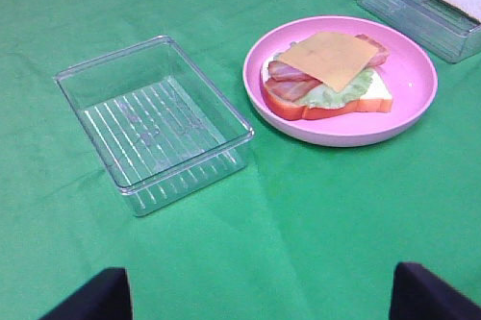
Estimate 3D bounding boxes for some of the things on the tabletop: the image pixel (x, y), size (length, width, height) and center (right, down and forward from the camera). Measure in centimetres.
1. clear plastic tray: [163, 132], [19.2, 13.1, 4.9], [-8.7, -4.2, 49.2] cm

